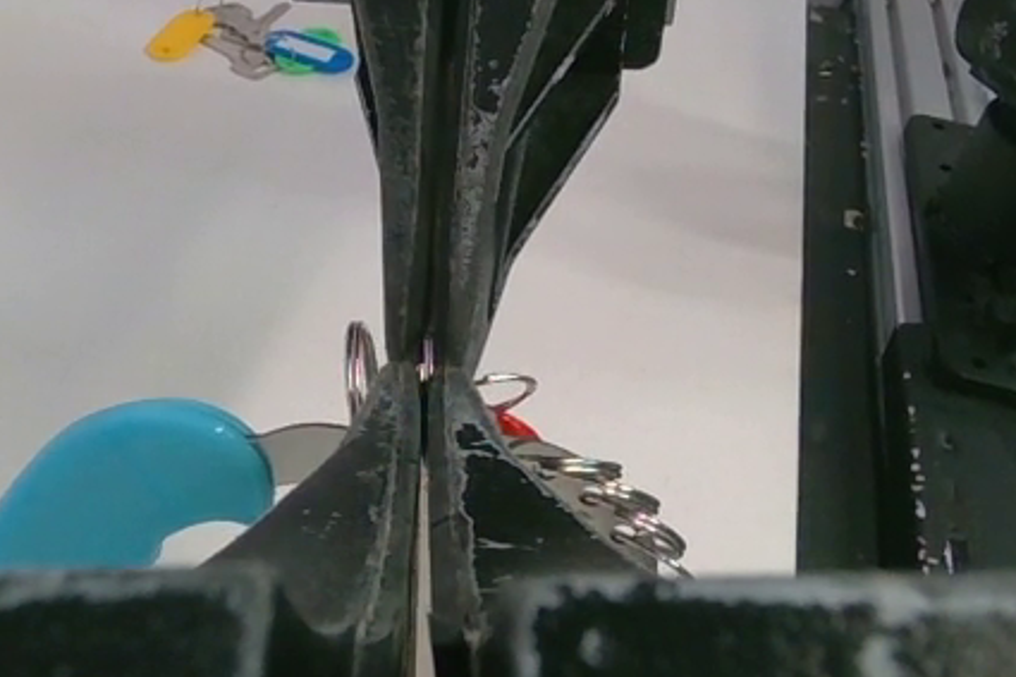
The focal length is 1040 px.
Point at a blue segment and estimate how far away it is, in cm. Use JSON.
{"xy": [154, 467], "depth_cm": 16.4}
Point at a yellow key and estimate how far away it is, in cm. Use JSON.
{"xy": [190, 25], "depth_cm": 55.4}
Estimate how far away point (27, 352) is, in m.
0.372
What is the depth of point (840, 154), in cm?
54.8
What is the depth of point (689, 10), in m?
0.633
